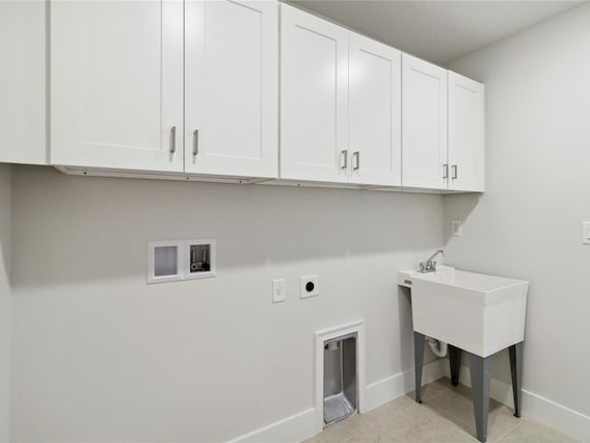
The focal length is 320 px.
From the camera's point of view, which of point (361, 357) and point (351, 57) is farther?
point (361, 357)

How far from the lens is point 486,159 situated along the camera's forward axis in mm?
2323

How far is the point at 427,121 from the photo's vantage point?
200 centimetres

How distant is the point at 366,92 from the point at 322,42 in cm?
35

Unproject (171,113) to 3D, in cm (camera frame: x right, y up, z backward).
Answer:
(-47, 41, -121)

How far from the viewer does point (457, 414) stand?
2.07m

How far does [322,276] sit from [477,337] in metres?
0.93

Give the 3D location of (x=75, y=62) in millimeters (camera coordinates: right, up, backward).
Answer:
(-725, 523, -1054)

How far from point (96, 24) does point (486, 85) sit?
7.98 ft

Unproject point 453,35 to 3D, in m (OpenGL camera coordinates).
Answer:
(1.09, 1.27, -2.17)

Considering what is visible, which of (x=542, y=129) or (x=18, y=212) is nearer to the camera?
(x=18, y=212)

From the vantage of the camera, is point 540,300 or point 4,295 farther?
point 540,300

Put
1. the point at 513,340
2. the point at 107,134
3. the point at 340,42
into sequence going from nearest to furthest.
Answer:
1. the point at 107,134
2. the point at 340,42
3. the point at 513,340

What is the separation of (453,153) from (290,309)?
1.49 m

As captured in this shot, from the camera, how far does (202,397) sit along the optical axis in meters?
1.57

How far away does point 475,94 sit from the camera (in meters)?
2.26

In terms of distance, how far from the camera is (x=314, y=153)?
155 cm

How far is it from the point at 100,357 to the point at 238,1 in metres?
1.61

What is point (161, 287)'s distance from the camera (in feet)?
4.85

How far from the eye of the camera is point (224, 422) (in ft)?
5.35

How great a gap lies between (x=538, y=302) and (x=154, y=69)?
8.26 ft

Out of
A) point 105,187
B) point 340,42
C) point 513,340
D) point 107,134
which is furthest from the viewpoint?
point 513,340

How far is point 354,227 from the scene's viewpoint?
6.90 ft
